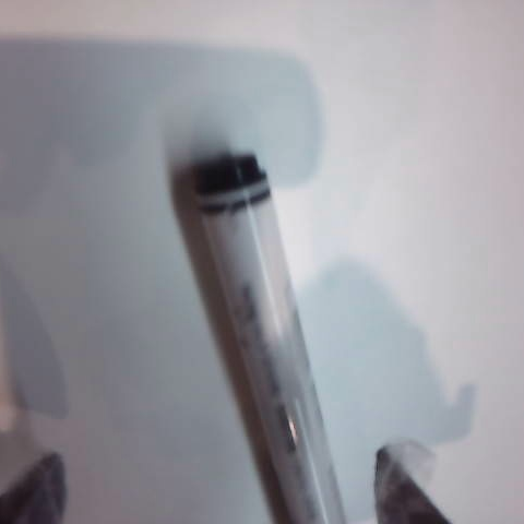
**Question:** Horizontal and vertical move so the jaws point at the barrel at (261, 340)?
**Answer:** Just 0.7 centimetres to the right and 0.6 centimetres up.

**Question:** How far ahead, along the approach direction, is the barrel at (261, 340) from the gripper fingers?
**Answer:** It's 2.6 centimetres.

